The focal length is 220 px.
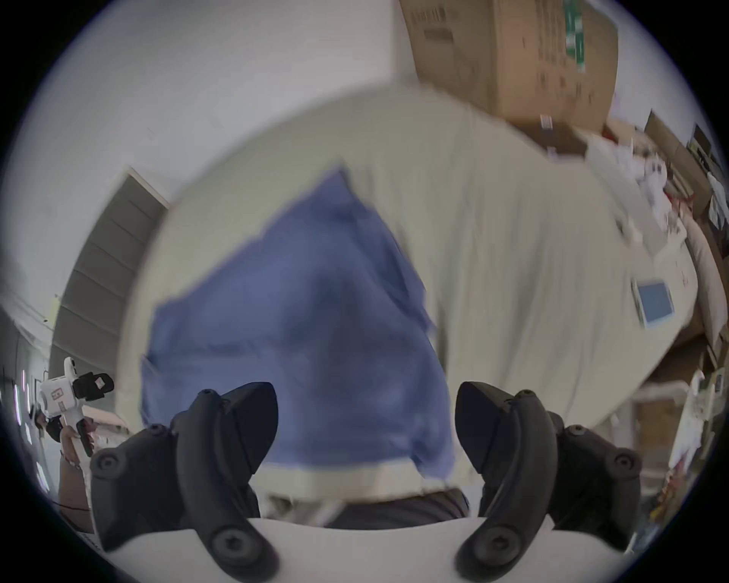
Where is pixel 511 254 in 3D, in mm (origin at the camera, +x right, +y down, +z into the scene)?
(190, -48, 235)

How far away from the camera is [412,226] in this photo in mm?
290

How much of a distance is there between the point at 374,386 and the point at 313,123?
77.6cm

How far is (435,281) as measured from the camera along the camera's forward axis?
251 mm

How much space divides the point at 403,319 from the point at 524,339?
0.473 feet

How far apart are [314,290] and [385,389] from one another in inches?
6.34

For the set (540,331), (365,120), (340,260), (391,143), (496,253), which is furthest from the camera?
(365,120)

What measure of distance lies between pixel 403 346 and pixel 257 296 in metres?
0.24

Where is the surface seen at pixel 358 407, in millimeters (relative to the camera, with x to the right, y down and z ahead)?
(-6, 130, 220)

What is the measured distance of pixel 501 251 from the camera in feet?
0.79

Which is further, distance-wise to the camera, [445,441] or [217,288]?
[217,288]

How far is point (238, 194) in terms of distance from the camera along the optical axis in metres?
0.50

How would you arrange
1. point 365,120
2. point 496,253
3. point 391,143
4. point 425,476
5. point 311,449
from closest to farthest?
point 425,476 → point 311,449 → point 496,253 → point 391,143 → point 365,120

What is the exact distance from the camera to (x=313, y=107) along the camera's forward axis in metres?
0.69

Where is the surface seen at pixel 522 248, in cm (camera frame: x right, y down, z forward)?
(21.0, -5.8, 23.3)

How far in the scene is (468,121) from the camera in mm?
376

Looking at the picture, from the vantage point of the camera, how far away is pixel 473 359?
20.5 centimetres

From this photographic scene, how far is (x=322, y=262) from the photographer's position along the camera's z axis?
30.8 cm

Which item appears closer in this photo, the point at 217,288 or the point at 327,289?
the point at 327,289

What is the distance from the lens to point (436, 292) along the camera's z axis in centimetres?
24.6

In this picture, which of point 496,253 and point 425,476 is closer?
point 425,476

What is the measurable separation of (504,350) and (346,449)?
20.9 centimetres

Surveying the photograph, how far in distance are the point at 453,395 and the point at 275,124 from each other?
3.729 feet
